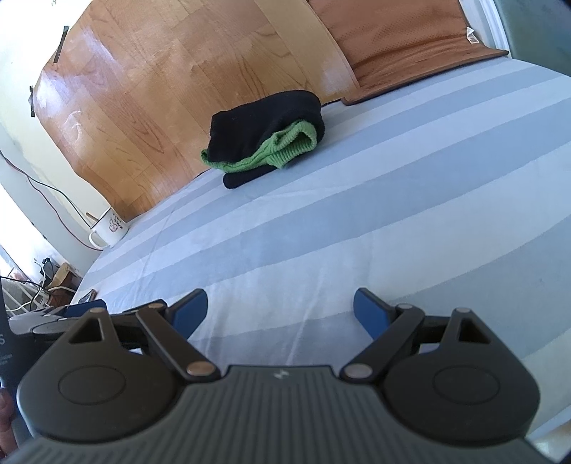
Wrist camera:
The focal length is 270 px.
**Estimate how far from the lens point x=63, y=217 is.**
approx. 623mm

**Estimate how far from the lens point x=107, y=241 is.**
approx. 585mm

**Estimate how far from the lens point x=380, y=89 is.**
approx. 369mm

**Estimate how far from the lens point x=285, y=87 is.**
approx. 467mm

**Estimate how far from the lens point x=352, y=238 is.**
approx. 194mm

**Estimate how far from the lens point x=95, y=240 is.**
approx. 656mm

